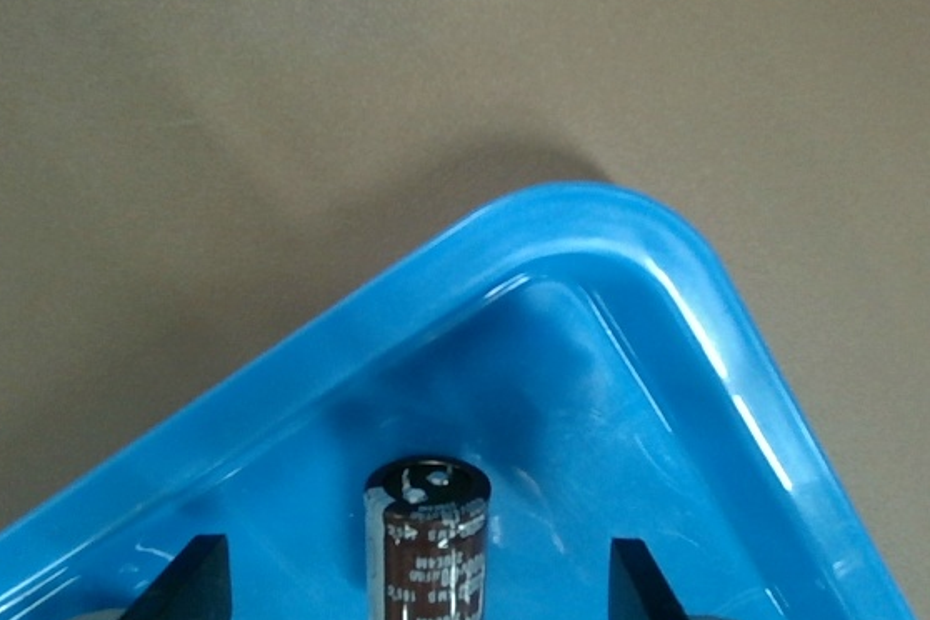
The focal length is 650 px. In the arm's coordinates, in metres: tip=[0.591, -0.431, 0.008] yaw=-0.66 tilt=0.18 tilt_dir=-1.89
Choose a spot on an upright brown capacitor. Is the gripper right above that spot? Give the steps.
Upright brown capacitor: pixel (429, 564)
Going straight down, the gripper lands at: (419, 573)
Gap right in the picture ~ 0.003 m
Gap up in the picture ~ 0.015 m
Picture right, in the arm's axes = (cos(yaw), sin(yaw)) = (cos(-0.66), sin(-0.66)) = (0.790, -0.613)
Picture up, in the arm's axes = (-sin(yaw), cos(yaw)) = (0.613, 0.790)
Move = gap right * picture right + gap up * picture up = 0.003 * (0.790, -0.613) + 0.015 * (0.613, 0.790) = (0.012, 0.010) m
New position = tip + move = (0.591, -0.431) + (0.012, 0.010) = (0.603, -0.421) m
Distance to move = sqrt(0.012**2 + 0.010**2) = 0.016 m
Lined up (within 0.02 m)? 0.016 < 0.02, so yes
